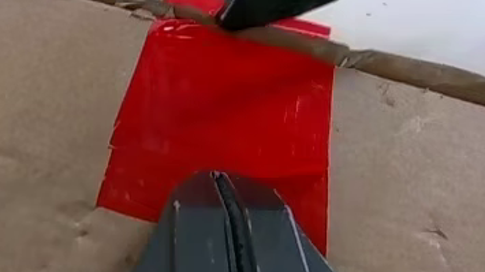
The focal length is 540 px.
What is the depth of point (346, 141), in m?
0.114
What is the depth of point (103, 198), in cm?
10.1
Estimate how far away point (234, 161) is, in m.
0.110
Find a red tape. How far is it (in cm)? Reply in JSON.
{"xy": [217, 100], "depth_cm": 11.6}
